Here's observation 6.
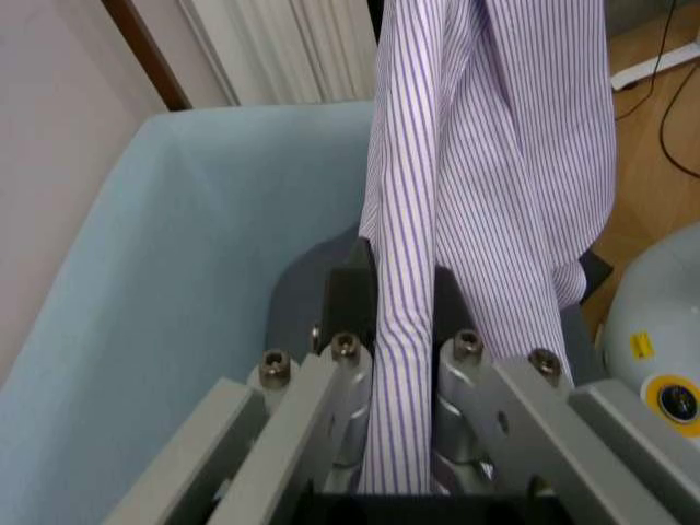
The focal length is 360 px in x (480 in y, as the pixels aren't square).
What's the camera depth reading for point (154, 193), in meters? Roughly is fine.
0.62

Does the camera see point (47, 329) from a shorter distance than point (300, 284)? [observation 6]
yes

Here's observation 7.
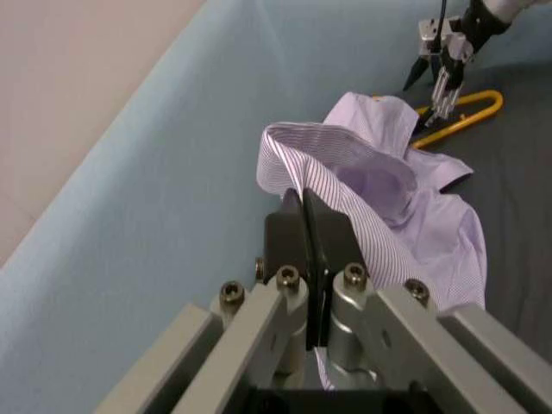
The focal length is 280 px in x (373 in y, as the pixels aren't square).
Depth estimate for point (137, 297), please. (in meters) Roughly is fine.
0.46

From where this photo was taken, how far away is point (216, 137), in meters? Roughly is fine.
0.59

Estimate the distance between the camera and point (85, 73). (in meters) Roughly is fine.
0.47

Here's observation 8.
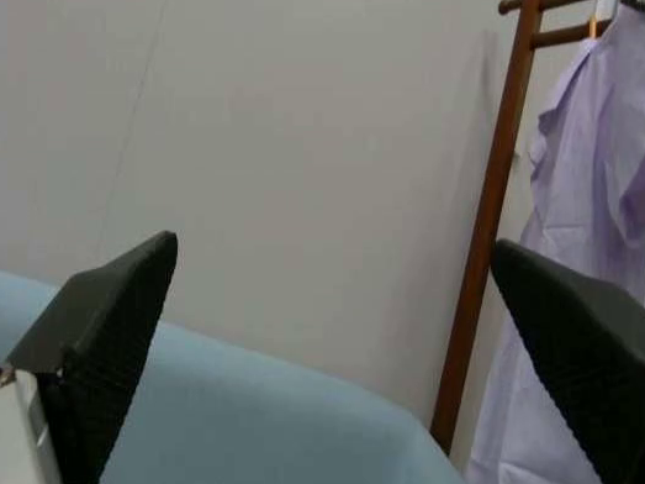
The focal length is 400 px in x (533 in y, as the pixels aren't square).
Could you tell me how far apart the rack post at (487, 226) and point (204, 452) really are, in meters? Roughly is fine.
0.72

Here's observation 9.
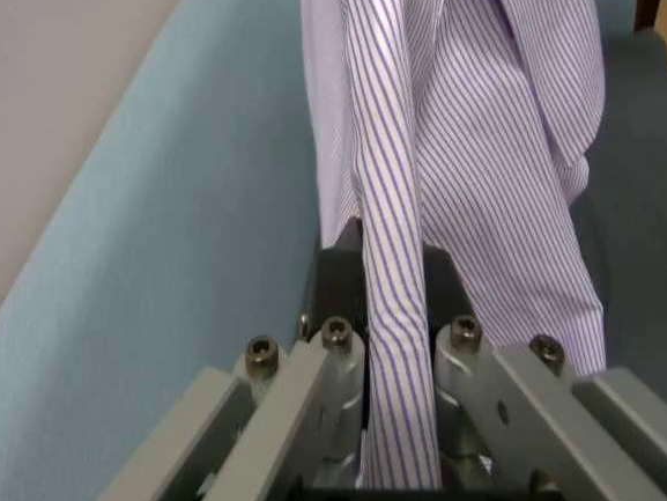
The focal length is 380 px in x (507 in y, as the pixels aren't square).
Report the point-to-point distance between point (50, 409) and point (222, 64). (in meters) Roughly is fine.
0.41

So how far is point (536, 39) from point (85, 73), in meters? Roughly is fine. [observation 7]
0.81

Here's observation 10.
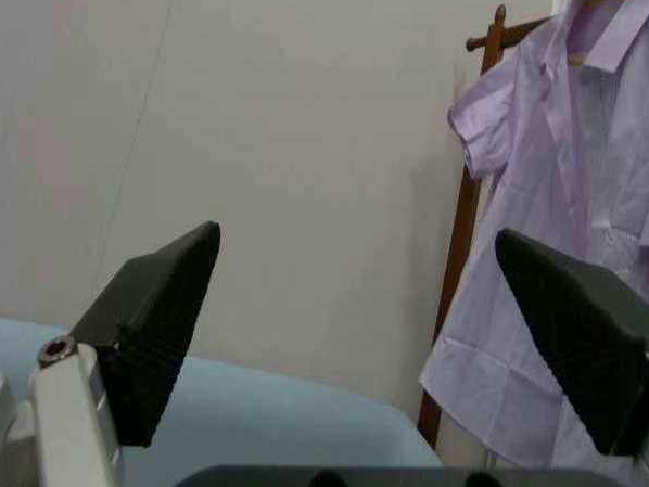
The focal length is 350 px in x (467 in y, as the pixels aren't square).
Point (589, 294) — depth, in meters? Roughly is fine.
0.09

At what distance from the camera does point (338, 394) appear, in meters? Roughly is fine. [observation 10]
0.70

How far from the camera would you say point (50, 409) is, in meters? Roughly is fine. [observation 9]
0.37

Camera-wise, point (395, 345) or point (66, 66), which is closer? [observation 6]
point (395, 345)

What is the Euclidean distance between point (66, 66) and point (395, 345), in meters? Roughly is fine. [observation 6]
0.74

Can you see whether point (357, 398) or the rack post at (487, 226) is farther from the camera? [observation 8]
rack post at (487, 226)

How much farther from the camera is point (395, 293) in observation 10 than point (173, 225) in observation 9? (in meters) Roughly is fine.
0.32

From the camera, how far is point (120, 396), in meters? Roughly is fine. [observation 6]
0.47

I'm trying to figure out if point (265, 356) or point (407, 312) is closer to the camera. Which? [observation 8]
point (265, 356)

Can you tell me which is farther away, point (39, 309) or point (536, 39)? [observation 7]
point (536, 39)

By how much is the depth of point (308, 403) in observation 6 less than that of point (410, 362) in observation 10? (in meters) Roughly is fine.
0.79

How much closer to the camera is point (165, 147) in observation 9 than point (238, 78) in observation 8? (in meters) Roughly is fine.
0.12

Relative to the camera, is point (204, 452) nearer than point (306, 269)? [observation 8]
yes

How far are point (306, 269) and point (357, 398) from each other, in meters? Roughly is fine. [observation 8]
0.20

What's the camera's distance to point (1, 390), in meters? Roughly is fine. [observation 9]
0.35

